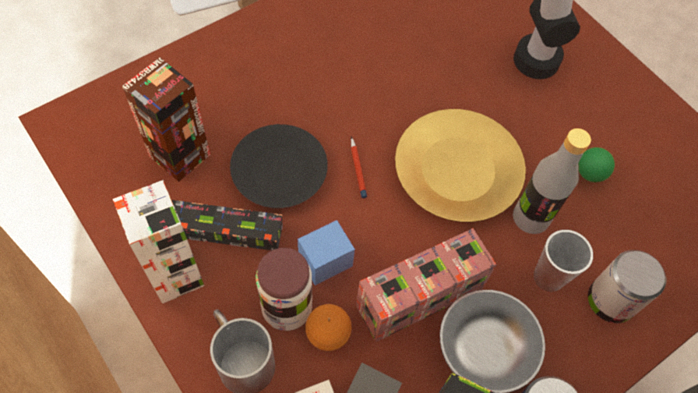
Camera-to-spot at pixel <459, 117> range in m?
1.197 m.
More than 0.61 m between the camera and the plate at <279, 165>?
Yes.
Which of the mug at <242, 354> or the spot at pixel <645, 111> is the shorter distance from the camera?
The mug at <242, 354>.
